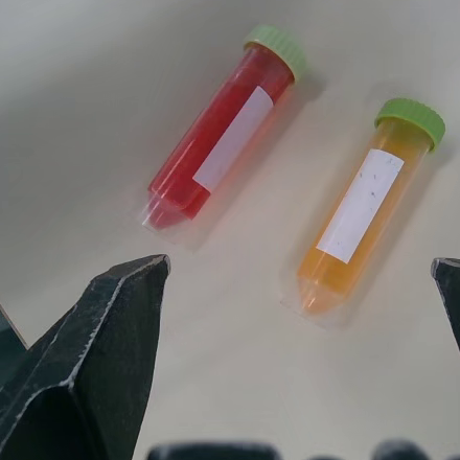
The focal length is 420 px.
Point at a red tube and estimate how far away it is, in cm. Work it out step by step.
Pixel: (177, 193)
Endpoints: (154, 228), (276, 55)
Span in the image = √((276 - 154)² + (228 - 55)²) = 212 px
True span ≈ 10.7 cm
Distance = focal length × true span / span in the image = 420 × 10.7 / 212 = 21.2 cm
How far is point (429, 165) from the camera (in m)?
0.216
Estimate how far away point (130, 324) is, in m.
0.075
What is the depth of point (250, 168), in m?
0.218
